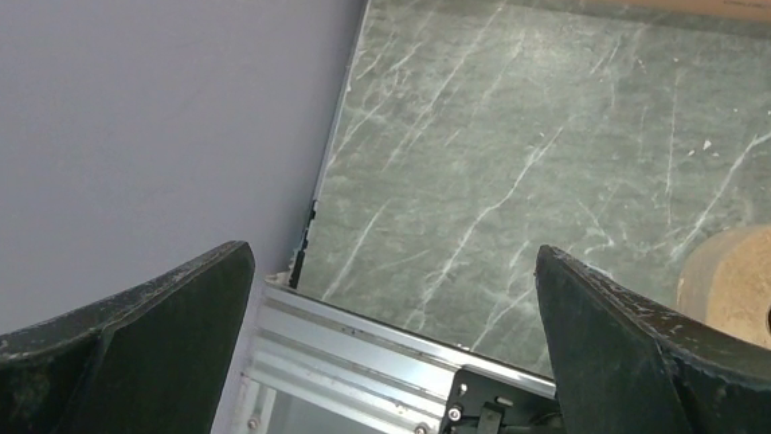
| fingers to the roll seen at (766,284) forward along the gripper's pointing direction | 70 mm |
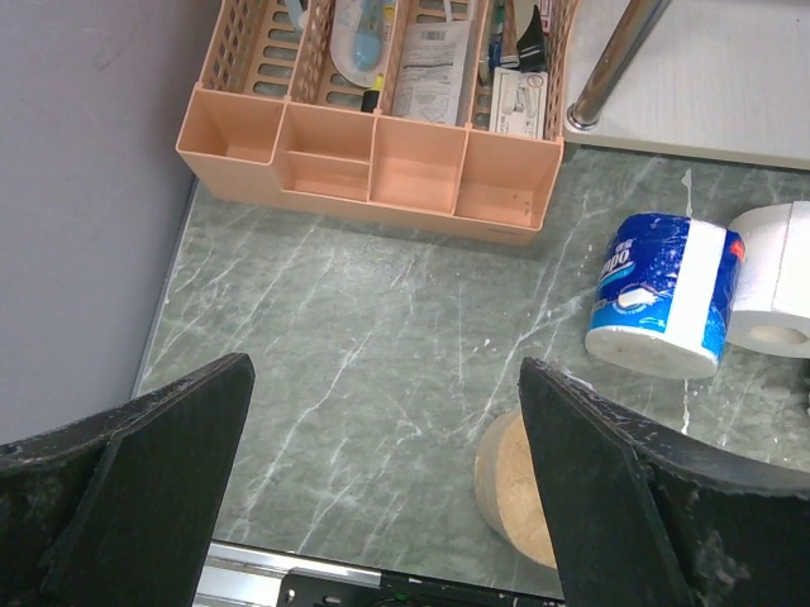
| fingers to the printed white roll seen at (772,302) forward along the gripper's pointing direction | 175 mm |
